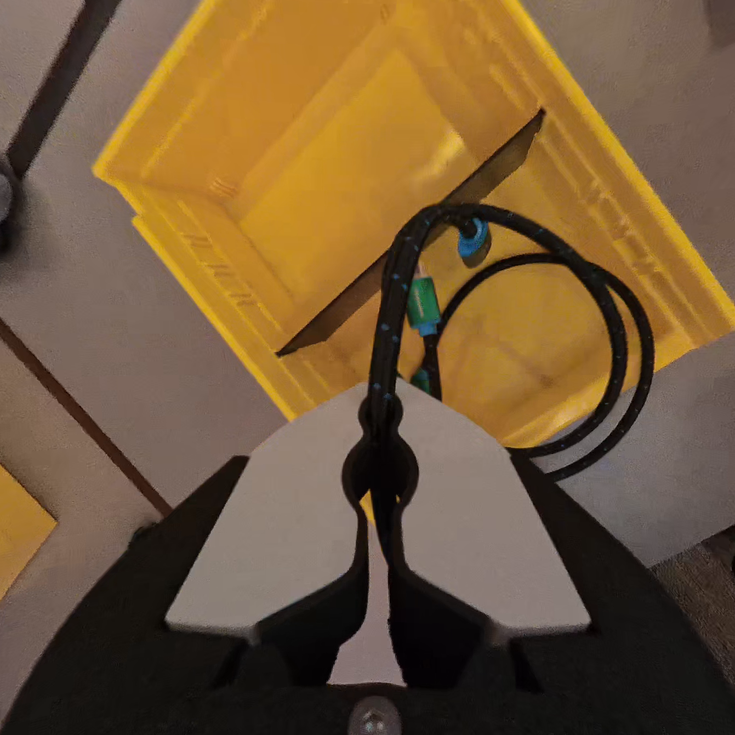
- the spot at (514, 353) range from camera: 31.8 cm.
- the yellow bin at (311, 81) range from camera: 32.0 cm.
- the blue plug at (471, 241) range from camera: 27.9 cm.
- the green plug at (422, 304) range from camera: 27.8 cm.
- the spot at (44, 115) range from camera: 40.1 cm.
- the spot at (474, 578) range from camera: 6.5 cm.
